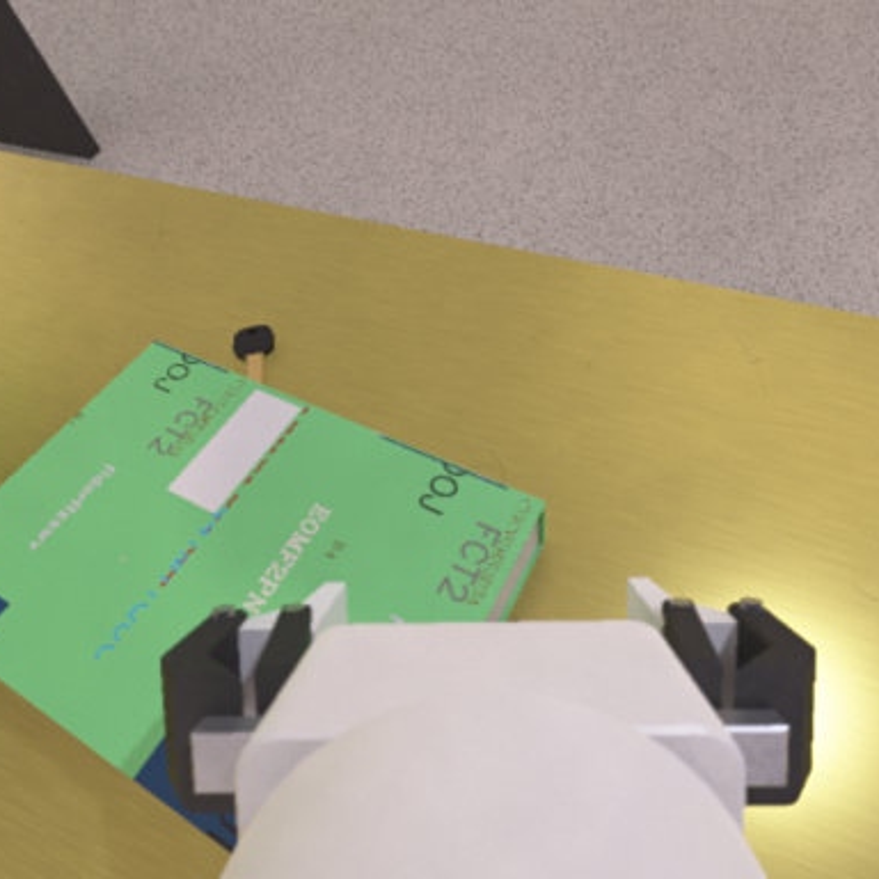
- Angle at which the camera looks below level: 55 degrees
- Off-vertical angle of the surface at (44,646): 90 degrees
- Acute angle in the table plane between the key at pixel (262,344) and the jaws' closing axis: 79 degrees
